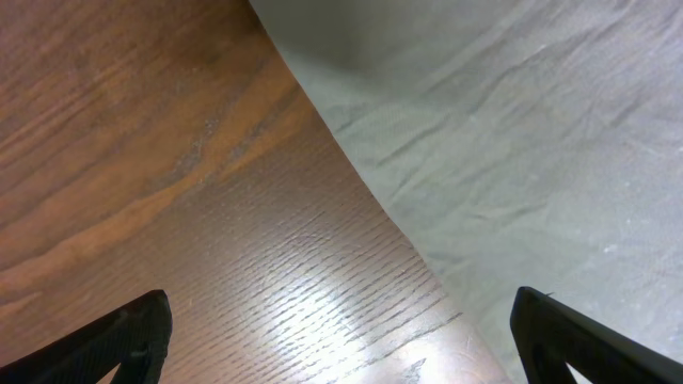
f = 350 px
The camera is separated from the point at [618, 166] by 20 cm.
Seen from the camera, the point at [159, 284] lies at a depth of 22 cm.
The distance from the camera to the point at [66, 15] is 19 cm.
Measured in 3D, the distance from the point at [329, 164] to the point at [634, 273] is 20 cm.
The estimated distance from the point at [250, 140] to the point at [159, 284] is 11 cm.
